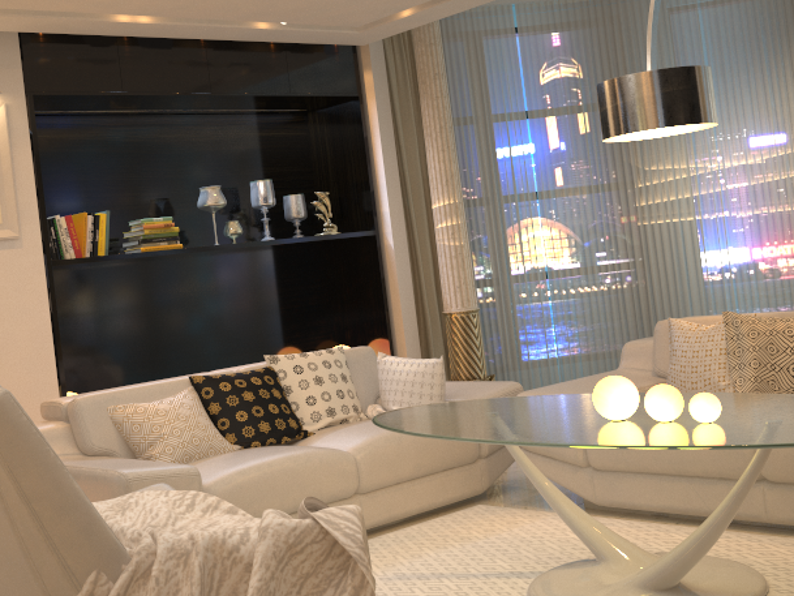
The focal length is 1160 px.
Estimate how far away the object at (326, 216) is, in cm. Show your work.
Endpoints: (319, 191), (329, 235)
Real span ≈ 29.8 cm
Span in pixels = √((329 − 319)² + (235 − 191)²) = 45 px
Depth = focal length × real span / span in pixels = 1160 × 29.8 / 45 = 768.2 cm
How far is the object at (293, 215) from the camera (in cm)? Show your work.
Endpoints: (293, 194), (299, 236)
Real span ≈ 28.9 cm
Span in pixels = √((299 − 293)² + (236 − 194)²) = 42 px
Depth = focal length × real span / span in pixels = 1160 × 28.9 / 42 = 798.2 cm
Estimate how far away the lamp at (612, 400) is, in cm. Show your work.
Endpoints: (591, 397), (639, 397)
Real span ≈ 15.5 cm
Span in pixels = 639 − 591 = 48 px
Depth = focal length × real span / span in pixels = 1160 × 15.5 / 48 = 374.6 cm
